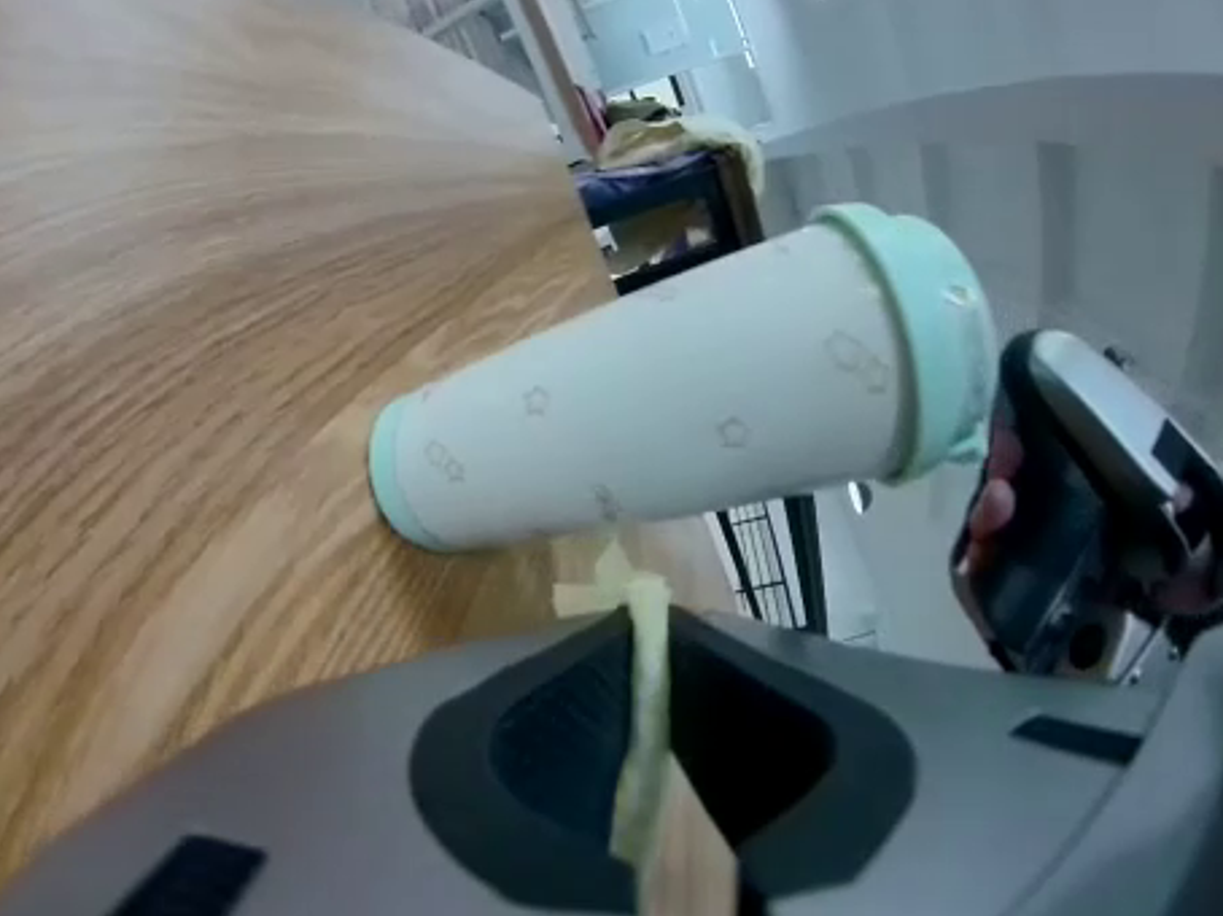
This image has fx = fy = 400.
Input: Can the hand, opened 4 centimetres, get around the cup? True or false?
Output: false
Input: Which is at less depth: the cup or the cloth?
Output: Going with the cup.
